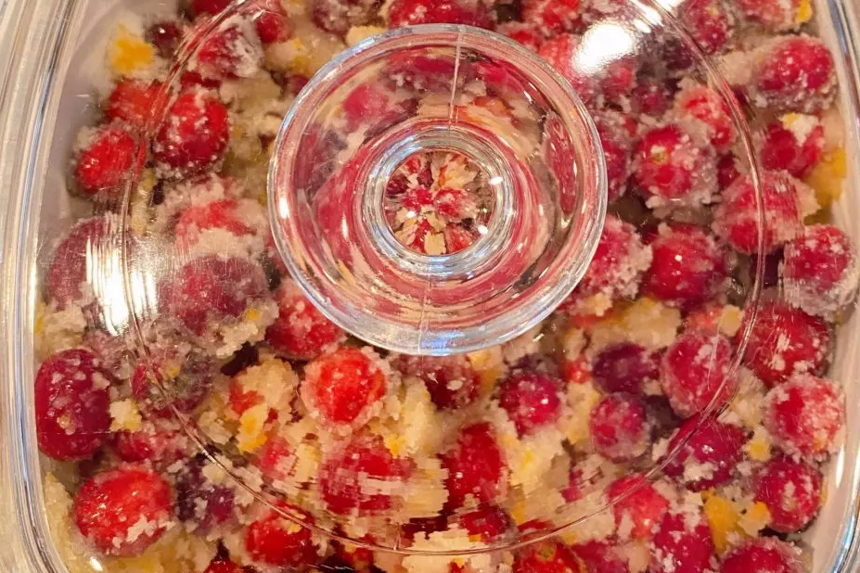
The photo places the pale yellow citrus bit at column 828, row 176 at a depth of 271mm.
The range from the camera to the sugar-coated cranberry at column 71, row 405 is 255mm.
Pixel column 615, row 241 appears at a camera distance of 262mm.
The camera is separated from pixel column 83, row 171 by 265mm.
